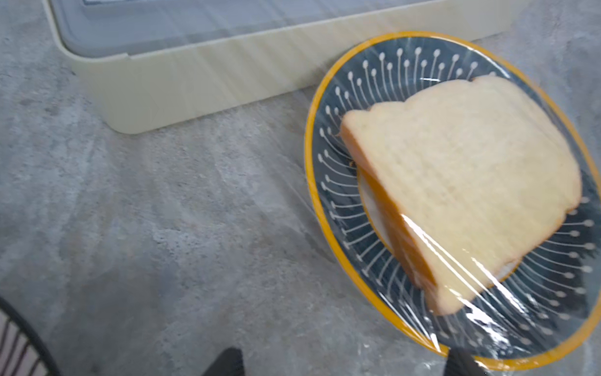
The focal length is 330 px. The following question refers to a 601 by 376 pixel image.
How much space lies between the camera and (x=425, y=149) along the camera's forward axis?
17.8cm

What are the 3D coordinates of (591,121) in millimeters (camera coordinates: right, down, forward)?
(278, -60, 274)

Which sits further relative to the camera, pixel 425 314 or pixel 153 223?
pixel 153 223

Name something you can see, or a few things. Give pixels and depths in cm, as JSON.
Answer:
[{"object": "plastic wrap", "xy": [488, 311], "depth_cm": 15.7}]

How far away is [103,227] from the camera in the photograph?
18.2 cm

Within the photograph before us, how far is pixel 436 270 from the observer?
15.3cm

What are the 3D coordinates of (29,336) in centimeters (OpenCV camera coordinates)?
(-9.0, 4.6, 12.7)

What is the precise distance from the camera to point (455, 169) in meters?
0.17

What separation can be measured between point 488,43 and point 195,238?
0.991 ft

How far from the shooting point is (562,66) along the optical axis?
11.74 inches

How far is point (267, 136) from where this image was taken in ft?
0.71

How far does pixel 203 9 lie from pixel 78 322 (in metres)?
0.15

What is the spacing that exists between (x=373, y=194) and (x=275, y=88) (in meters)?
0.10

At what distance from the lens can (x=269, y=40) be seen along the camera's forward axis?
177mm

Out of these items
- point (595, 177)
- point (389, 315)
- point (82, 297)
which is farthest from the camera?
point (595, 177)

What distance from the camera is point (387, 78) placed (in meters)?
0.22

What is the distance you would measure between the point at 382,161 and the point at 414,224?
3.6cm

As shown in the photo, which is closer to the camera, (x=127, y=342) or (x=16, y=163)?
(x=127, y=342)
